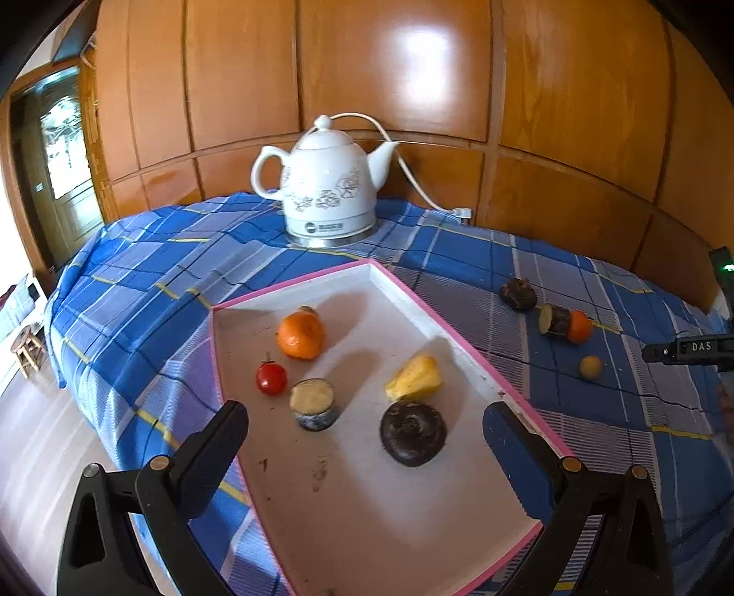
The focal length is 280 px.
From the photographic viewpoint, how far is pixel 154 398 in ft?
0.671

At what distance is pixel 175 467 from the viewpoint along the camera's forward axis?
0.059 metres

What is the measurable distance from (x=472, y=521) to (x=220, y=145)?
84.8 cm

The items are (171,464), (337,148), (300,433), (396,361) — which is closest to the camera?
(171,464)

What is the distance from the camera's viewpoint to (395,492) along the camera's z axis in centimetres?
15.6

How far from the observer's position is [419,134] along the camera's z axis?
434mm

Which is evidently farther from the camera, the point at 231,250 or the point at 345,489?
the point at 231,250

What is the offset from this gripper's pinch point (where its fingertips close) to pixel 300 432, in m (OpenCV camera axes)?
(-0.047, 0.047, 0.059)

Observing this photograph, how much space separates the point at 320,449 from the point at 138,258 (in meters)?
0.568

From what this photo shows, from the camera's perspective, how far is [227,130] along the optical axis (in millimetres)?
528

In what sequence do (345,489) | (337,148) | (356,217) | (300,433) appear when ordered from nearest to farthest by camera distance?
(345,489) < (300,433) < (337,148) < (356,217)

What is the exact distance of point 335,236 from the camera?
0.402 meters

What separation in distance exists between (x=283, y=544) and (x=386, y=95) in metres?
0.619

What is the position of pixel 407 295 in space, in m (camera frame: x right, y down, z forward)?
(0.041, -0.023, 0.269)

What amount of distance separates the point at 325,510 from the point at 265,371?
0.111 meters

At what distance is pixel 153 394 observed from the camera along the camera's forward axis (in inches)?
8.17

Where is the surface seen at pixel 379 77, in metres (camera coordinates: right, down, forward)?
(0.027, -0.446, 0.374)

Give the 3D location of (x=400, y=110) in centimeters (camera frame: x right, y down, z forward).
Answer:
(6.5, -38.5, 41.0)

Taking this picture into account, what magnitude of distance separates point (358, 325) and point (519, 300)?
0.613 feet

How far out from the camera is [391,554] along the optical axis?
0.124 meters

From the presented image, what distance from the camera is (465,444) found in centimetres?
18.0

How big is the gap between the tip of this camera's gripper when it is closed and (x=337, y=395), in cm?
9.0

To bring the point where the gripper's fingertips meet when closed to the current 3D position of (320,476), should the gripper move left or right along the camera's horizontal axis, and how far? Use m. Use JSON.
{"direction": "left", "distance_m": 0.029}

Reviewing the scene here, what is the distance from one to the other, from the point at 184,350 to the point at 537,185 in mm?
600

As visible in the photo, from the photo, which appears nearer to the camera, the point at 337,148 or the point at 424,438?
the point at 424,438

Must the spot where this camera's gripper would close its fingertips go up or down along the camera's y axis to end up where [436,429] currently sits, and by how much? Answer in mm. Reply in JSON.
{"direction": "down", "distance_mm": 35}
